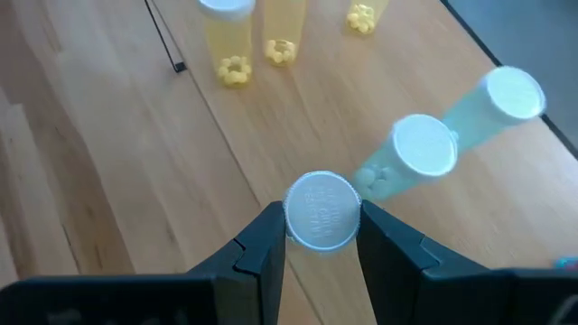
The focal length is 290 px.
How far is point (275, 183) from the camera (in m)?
0.164
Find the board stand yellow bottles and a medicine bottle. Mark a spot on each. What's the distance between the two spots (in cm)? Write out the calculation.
Board stand yellow bottles: pixel (228, 37), depth ≈ 15.3 cm
Medicine bottle: pixel (322, 209), depth ≈ 9.6 cm
Difference in the image plane ≈ 9.2 cm
Depth difference = 15.3 - 9.6 = 5.7 cm
Total distance = sqrt(difference in the image plane^2 + depth difference^2) = sqrt(9.2^2 + 5.7^2) = 10.8 cm
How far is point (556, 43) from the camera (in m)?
1.550
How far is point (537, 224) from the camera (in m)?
0.181
